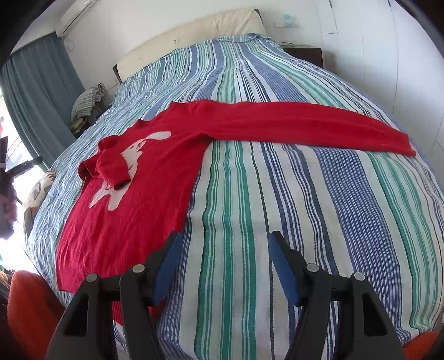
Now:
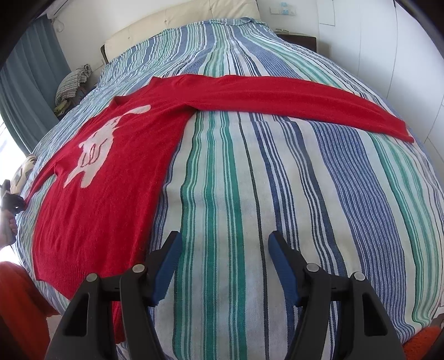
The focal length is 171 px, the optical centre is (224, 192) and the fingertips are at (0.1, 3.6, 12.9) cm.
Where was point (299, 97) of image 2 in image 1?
[306, 122]
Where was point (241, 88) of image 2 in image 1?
[253, 116]
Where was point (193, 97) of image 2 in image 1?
[210, 126]
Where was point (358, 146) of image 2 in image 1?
[358, 169]
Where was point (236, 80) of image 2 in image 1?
[248, 107]
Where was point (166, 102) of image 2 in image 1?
[185, 129]
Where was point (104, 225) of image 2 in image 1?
[134, 245]
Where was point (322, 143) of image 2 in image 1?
[325, 168]
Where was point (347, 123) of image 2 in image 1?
[350, 145]
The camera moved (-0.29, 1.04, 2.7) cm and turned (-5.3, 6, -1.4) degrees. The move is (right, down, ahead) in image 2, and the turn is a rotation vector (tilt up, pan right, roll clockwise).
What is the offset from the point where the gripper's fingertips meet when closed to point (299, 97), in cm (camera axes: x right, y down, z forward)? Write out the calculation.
Match in image 1: (306, 122)
Lens distortion: too large to triangulate
Depth by eye ≈ 19.4 cm
Right of the camera ≈ 10.4 cm
Down from the camera ≈ -13.3 cm
From the fingertips = (right, down, depth) - fingertips = (10.4, -13.3, 19.4) - (0.1, 3.6, 12.9) = (10.3, -16.9, 6.5) cm
Between the fingers? no
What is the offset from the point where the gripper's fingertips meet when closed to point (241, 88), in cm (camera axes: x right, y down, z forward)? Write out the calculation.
Match in image 1: (253, 116)
Lens distortion: too large to triangulate
Depth by eye ≈ 23.3 cm
Right of the camera ≈ 2.6 cm
Down from the camera ≈ -16.5 cm
From the fingertips = (right, down, depth) - fingertips = (2.6, -16.5, 23.3) - (0.1, 3.6, 12.9) = (2.5, -20.1, 10.4) cm
Between the fingers? no
